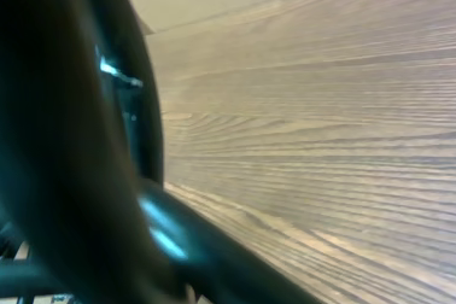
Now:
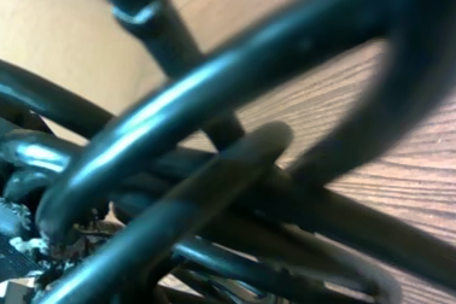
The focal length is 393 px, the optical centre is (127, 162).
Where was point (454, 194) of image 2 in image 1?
[362, 281]
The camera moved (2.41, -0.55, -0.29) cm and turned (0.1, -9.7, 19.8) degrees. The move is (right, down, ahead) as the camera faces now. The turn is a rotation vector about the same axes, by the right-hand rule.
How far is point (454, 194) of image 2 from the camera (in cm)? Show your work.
Match in image 1: (362, 281)
Lens distortion: small
Without the rotation = (362, 281) rotated by (-0.1, 9.7, -19.8) degrees = (495, 187)
Disparity in x = 495 − 454 = 41 px
Pixels from centre = 495 − 127 = 368 px
Depth = (focal length × move right − pixels from centre × move ahead) / disparity = (393 × 2.41 − 368 × (-0.29)) / 41 = (947.13 − (-106.72)) / 41 = 1053.85 / 41 = 25.7 cm
